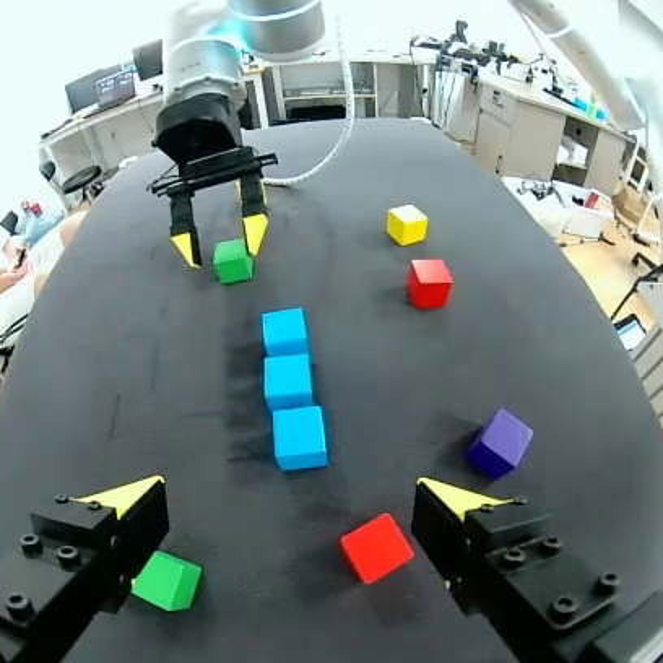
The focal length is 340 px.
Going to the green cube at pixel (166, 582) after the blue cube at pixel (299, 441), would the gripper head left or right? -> Left
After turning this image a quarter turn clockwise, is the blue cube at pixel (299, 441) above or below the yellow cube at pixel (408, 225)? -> Above
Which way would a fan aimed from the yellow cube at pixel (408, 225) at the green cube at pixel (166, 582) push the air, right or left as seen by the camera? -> Left
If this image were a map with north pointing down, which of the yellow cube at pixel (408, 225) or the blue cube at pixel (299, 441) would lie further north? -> The blue cube
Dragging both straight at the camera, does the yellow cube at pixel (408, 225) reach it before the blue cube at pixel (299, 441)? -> No
